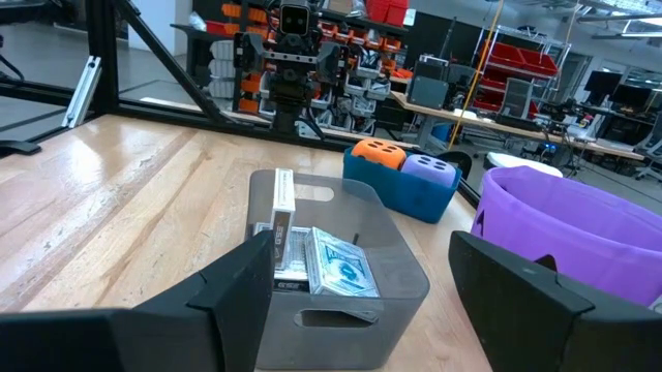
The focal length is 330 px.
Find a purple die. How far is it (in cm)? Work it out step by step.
Pixel: (424, 166)
Endpoints: (405, 160), (454, 177)
Size in pixels = sqrt((454 - 405)^2 + (177 - 160)^2) = 52 px
Real size: about 7.6 cm
Depth = focal length * real size / size in pixels = 330 * 7.6 / 52 = 48.2 cm
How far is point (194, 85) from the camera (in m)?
0.689
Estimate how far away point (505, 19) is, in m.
4.620
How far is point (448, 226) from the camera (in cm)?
52.3
